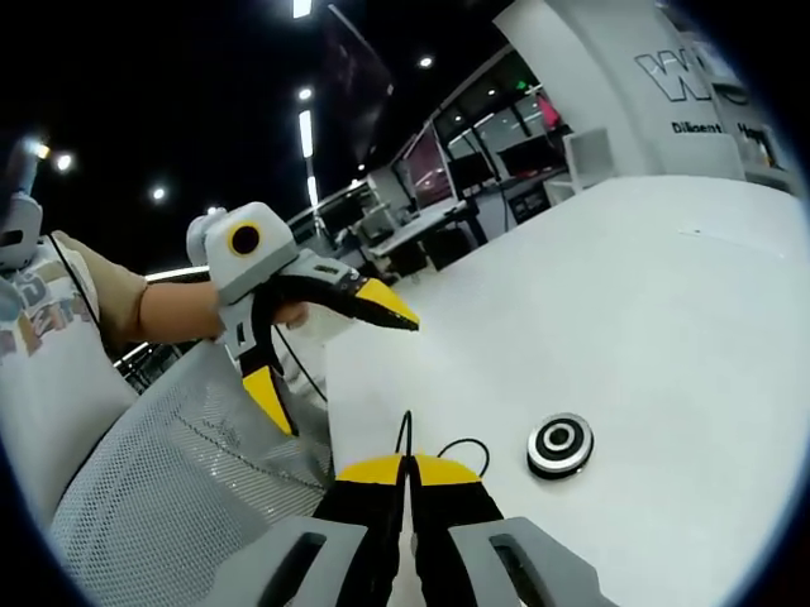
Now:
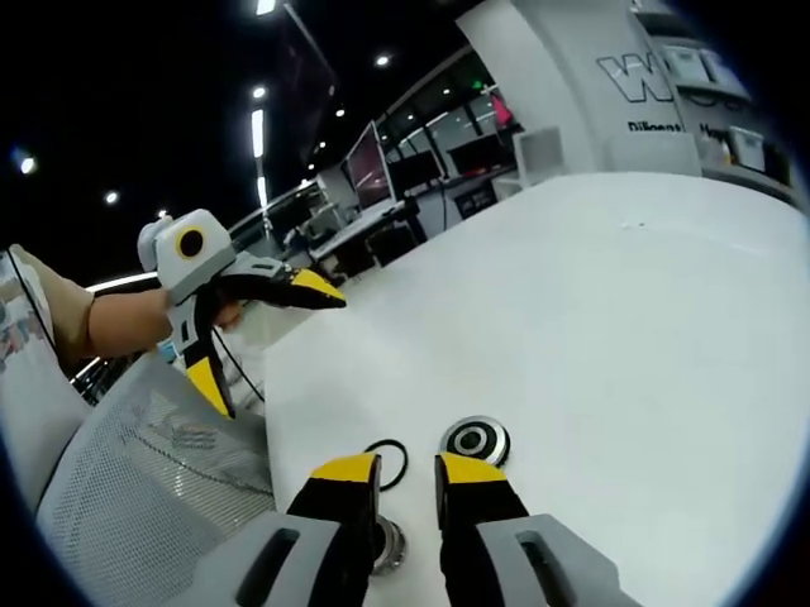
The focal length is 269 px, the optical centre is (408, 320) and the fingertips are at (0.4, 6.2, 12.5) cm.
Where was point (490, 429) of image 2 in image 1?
[578, 426]
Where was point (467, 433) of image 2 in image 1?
[556, 429]
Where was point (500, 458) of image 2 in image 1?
[583, 459]
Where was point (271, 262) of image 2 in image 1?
[336, 265]
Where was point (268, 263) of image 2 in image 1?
[333, 266]
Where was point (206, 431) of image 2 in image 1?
[263, 426]
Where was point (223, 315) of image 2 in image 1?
[284, 314]
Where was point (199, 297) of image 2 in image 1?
[256, 296]
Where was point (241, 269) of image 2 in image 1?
[302, 270]
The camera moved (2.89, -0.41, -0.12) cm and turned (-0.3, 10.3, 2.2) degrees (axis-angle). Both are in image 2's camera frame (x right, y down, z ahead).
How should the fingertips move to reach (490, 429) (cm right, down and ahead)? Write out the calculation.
Same point in image 1: (578, 426)
Lens distortion: too large to triangulate
Depth ≈ 14.6 cm
Right of the camera ≈ 4.9 cm
Down from the camera ≈ 6.5 cm
Offset = (right, down, depth) - fingertips = (4.9, 6.5, 14.6) - (0.4, 6.2, 12.5) = (4.5, 0.3, 2.1) cm
Would the fingertips close on that exact spot? no
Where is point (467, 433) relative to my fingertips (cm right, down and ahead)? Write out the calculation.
Same point in image 1: (556, 429)
Lens distortion: too large to triangulate
Depth ≈ 15.0 cm
Right of the camera ≈ 3.6 cm
Down from the camera ≈ 6.8 cm
Offset = (right, down, depth) - fingertips = (3.6, 6.8, 15.0) - (0.4, 6.2, 12.5) = (3.2, 0.6, 2.5) cm
Would the fingertips close on that exact spot? no
